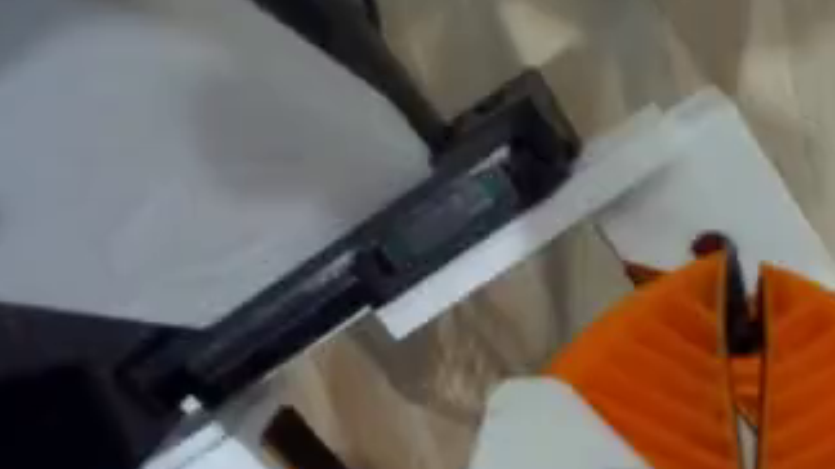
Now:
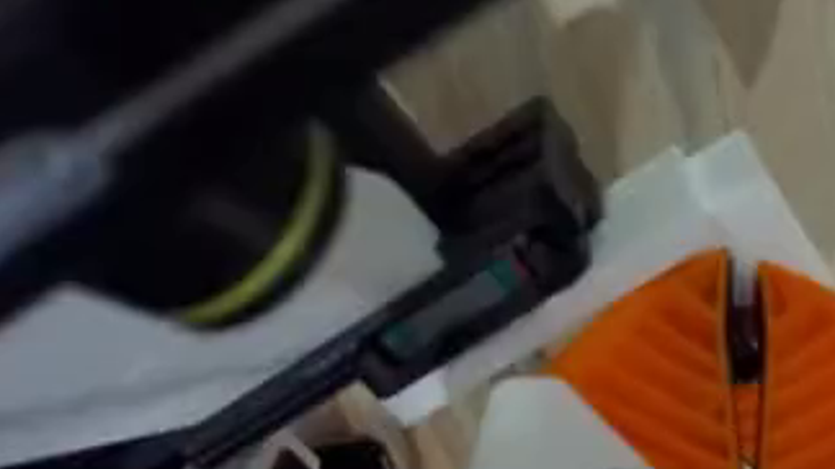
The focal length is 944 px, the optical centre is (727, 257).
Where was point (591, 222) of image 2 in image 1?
[572, 153]
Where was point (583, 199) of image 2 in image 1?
[565, 129]
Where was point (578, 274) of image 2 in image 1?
[559, 186]
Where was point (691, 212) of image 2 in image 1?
[668, 143]
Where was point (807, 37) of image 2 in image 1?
[763, 81]
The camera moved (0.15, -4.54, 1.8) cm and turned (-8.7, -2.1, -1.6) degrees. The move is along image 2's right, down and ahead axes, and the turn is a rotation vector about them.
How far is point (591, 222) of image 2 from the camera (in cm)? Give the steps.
Same point in image 1: (572, 153)
Lens distortion: small
Corrected for the turn = (572, 153) rotated by (8.7, 2.1, 1.6) degrees = (608, 1)
Shift in y = 1 − 222 = -221 px
Pixels from centre = 1 − 257 = -256 px
Depth = (focal length × move down − pixels from centre × move ahead) / shift = (944 × (-4.54) − (-256) × 1.8) / (-221) = (-4285.76 − (-460.8)) / (-221) = -3824.96 / (-221) = 17.3 cm
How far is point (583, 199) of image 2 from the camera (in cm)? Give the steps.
Same point in image 1: (565, 129)
Lens distortion: small
Corrected for the turn = (565, 129) rotated by (8.7, 2.1, 1.6) degrees = (601, -24)
Shift in y = -24 − 199 = -223 px
Pixels from centre = -24 − 257 = -281 px
Depth = (focal length × move down − pixels from centre × move ahead) / shift = (944 × (-4.54) − (-281) × 1.8) / (-223) = (-4285.76 − (-505.8)) / (-223) = -3779.96 / (-223) = 17.0 cm
